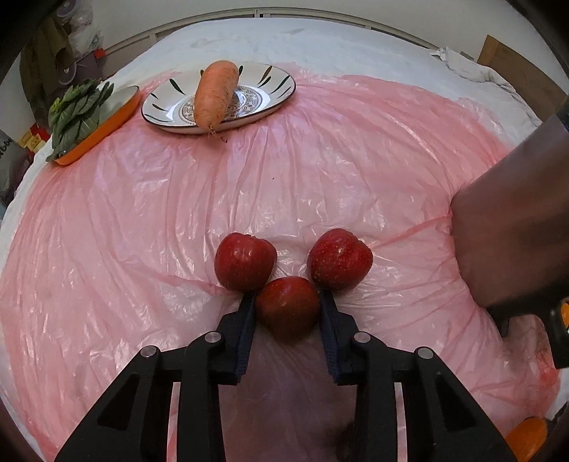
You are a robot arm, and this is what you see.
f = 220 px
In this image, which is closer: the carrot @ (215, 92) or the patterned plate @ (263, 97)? carrot
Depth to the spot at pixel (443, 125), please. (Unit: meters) 0.21
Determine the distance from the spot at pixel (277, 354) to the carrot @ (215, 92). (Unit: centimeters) 21
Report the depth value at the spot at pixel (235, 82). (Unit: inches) 8
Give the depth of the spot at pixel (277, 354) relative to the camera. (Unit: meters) 0.10
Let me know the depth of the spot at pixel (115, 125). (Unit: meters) 0.18
